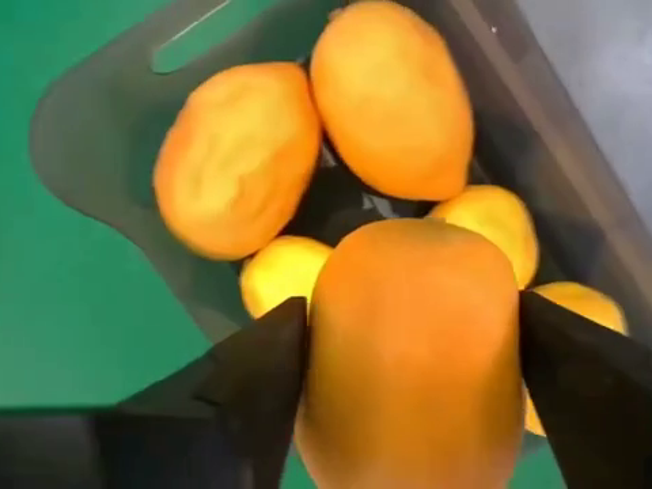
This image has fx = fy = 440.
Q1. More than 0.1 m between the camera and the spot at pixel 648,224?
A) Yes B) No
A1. A

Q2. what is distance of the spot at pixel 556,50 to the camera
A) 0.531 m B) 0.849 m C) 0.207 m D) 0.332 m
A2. C

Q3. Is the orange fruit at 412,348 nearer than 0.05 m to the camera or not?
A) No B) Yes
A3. A

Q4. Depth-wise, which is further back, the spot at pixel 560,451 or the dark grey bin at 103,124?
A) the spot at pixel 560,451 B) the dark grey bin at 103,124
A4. B

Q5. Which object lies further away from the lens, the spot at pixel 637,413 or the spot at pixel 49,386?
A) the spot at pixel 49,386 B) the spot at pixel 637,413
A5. A

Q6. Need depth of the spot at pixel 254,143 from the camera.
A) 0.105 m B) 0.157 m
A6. B

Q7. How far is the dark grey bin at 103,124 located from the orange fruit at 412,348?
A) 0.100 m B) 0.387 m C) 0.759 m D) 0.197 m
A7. D

